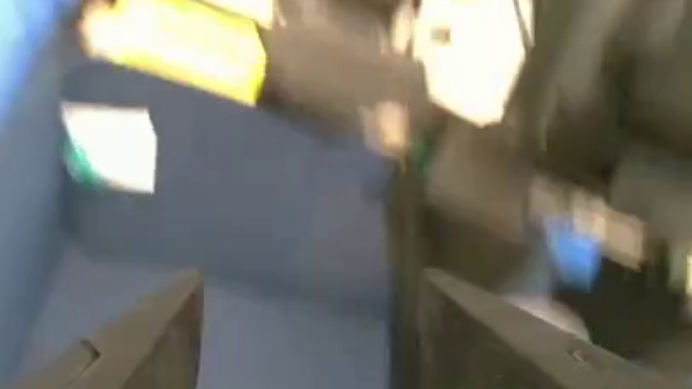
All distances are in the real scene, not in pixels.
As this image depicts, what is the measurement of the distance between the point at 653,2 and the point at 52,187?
10.50 inches

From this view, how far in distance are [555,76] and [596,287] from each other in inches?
2.25

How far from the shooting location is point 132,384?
0.059m

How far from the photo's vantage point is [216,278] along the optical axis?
0.348 metres

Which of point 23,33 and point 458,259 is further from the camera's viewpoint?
point 23,33

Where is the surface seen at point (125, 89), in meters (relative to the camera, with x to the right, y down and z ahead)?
(-0.115, -0.055, 0.275)

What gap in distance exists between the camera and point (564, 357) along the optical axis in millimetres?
74

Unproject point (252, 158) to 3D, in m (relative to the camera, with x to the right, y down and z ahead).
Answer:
(-0.053, -0.020, 0.306)

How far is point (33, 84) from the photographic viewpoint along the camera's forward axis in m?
0.229

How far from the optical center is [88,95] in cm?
27.1

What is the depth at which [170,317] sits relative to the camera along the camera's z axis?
0.076 meters

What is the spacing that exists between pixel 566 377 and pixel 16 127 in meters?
0.227

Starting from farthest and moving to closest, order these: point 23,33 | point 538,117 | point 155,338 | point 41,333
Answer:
point 23,33 → point 41,333 → point 538,117 → point 155,338

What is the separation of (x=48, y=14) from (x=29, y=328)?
0.214 m

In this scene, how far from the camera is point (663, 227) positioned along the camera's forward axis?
0.141 metres

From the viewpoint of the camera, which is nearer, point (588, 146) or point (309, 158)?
point (588, 146)

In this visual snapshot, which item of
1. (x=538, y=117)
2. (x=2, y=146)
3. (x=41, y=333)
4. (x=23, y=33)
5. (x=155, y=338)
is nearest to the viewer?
(x=155, y=338)

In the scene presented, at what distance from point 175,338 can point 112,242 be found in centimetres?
27.2

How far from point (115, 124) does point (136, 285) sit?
10.0cm

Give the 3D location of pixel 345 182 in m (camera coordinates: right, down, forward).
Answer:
(-0.002, -0.007, 0.318)

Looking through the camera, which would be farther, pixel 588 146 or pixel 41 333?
pixel 41 333

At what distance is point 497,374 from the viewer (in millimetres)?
81

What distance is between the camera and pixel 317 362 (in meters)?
0.347
